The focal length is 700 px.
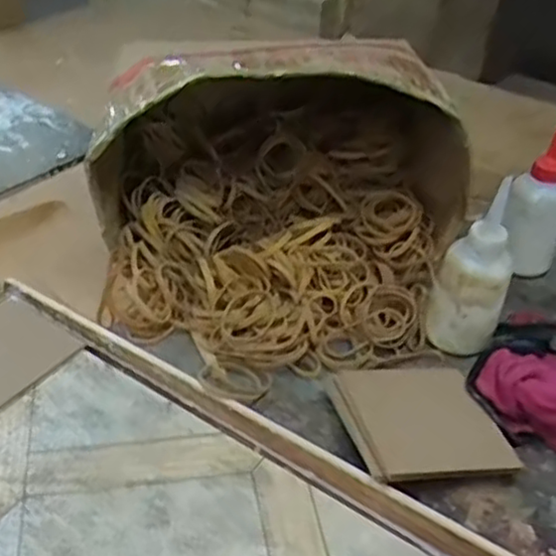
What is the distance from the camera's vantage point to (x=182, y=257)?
2.089ft

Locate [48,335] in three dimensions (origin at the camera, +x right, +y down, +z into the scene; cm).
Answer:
(-20.1, 5.0, 60.4)

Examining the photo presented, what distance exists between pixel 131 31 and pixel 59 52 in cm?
14.3

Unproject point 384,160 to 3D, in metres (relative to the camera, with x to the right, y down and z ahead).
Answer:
(0.103, -0.114, 0.684)

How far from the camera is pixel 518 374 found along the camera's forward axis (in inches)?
21.61

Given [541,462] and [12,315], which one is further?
[12,315]

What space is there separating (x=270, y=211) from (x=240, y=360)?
7.11 inches

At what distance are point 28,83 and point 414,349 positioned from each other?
0.742m

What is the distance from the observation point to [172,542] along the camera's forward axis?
458 millimetres

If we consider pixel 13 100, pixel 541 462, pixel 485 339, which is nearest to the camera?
pixel 541 462

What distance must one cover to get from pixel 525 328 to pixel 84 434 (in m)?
0.362

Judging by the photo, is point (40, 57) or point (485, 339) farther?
point (40, 57)

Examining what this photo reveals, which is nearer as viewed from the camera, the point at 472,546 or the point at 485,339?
the point at 472,546

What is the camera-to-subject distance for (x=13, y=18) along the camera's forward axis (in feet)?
3.853

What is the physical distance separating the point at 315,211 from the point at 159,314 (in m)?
0.208

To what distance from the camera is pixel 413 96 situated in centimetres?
55.5

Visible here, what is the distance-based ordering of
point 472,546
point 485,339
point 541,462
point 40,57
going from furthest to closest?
point 40,57 → point 485,339 → point 541,462 → point 472,546

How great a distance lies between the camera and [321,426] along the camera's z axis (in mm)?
536

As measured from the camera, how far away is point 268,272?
633mm

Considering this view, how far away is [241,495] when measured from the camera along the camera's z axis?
19.23 inches

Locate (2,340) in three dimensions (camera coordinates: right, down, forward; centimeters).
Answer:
(-24.0, 5.4, 59.8)

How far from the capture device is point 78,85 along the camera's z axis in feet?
3.386

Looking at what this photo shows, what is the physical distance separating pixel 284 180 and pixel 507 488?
14.00 inches
